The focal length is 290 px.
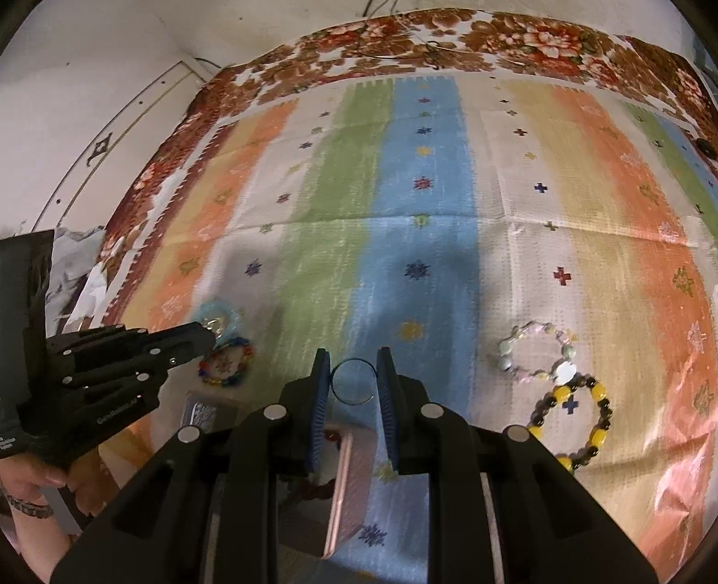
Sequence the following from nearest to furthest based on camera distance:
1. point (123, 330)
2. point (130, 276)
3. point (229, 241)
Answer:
point (123, 330)
point (229, 241)
point (130, 276)

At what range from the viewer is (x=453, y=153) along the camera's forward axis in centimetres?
32.7

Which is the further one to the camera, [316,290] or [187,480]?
[316,290]

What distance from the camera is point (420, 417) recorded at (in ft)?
0.243

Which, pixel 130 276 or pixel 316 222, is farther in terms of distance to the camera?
pixel 130 276

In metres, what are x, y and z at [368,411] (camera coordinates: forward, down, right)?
(0.220, 0.098, 0.008)

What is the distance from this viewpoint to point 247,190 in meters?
0.418

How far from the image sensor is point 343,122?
1.437ft

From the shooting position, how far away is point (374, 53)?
588 millimetres

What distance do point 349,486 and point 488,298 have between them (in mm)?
188

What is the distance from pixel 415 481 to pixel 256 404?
0.163 metres

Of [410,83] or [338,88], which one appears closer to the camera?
[410,83]

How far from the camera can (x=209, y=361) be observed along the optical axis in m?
0.287

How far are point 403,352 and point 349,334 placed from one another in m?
0.054

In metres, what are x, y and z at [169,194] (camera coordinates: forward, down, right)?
(0.537, -0.231, -0.451)

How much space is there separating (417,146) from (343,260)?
0.201 m

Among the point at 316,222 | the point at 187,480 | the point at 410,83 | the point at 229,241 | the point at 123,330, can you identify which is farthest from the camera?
the point at 410,83

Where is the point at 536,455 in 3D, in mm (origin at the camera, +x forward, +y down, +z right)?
(54, 42, 46)

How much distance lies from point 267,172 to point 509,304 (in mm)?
405

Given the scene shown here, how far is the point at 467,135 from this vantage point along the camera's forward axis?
339 mm

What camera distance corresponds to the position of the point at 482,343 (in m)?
0.219

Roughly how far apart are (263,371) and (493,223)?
0.279m

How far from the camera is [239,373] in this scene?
0.270 m
